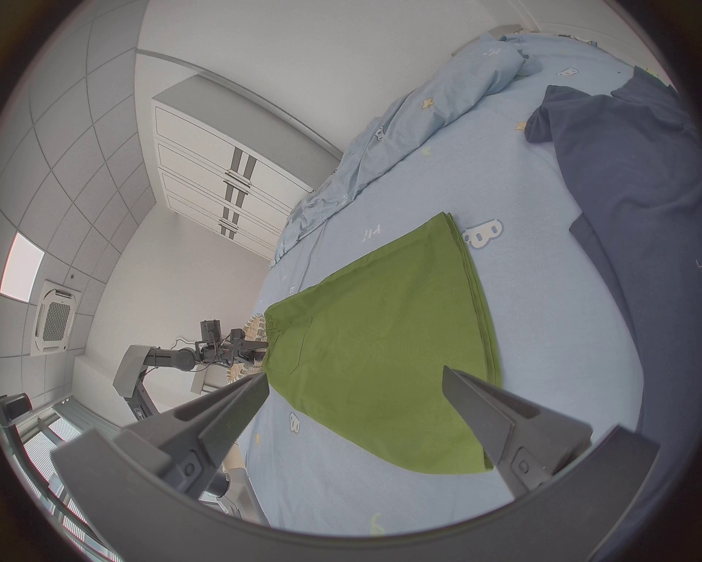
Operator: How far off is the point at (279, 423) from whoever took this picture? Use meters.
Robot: about 0.347 m
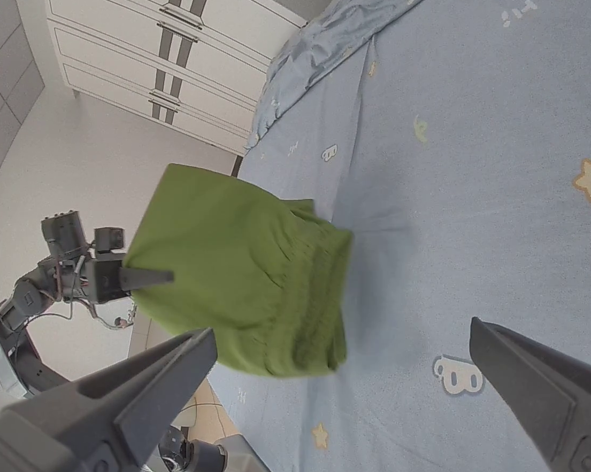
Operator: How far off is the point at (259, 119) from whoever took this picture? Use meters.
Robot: about 1.067 m
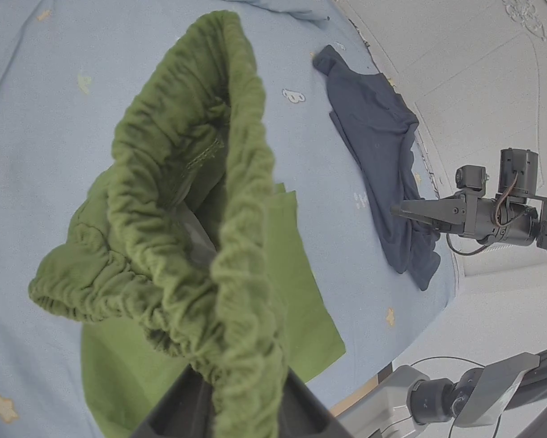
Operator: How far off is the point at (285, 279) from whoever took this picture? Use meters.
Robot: about 0.318 m
